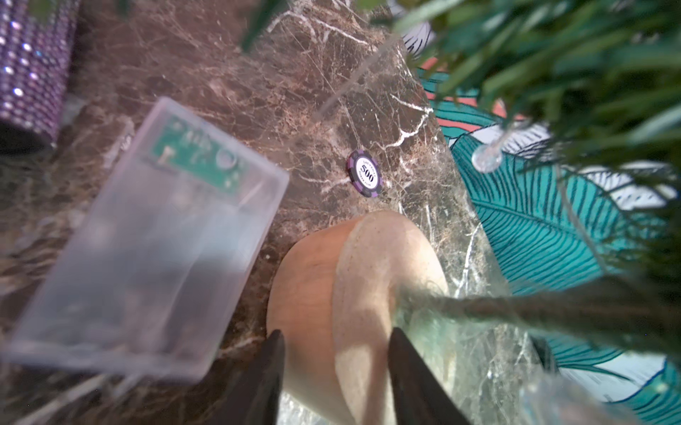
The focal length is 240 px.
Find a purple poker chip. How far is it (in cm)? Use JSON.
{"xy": [364, 178], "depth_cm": 19.7}
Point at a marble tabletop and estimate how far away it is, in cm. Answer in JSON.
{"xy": [220, 73], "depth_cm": 13.9}
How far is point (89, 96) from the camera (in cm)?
9.6
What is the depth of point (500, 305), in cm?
8.8
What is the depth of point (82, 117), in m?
0.09
